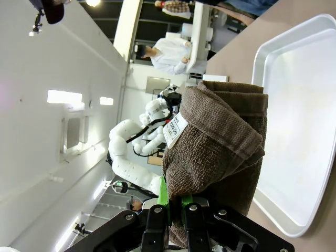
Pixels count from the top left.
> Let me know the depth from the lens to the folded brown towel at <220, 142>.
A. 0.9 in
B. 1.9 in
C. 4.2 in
C
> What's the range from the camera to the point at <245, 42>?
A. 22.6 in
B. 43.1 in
A
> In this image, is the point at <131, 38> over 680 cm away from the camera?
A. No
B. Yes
A
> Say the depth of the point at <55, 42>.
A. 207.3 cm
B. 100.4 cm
A
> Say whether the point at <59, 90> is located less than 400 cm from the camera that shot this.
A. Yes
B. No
A
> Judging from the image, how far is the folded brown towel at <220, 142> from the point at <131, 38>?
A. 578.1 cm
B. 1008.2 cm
A
